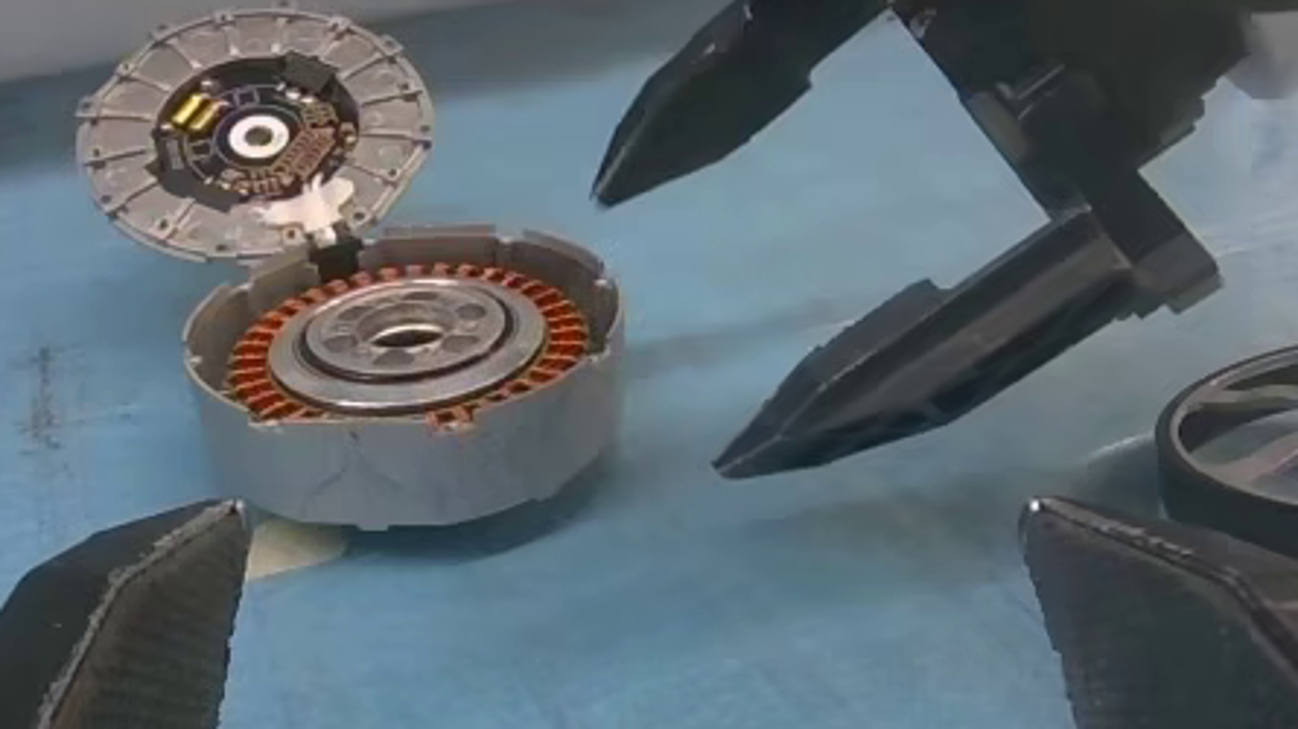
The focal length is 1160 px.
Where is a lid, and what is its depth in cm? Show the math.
Pixel: (261, 132)
Opposite edges: (85, 170), (426, 93)
Apparent size = √((426 − 85)² + (170 − 93)²) = 350 px
True size ≈ 9.2 cm
Distance = focal length × true size ÷ apparent size = 1160 × 9.2 ÷ 350 = 30.5 cm
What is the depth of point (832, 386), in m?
0.20
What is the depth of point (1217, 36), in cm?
17.9
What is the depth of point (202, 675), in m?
0.09
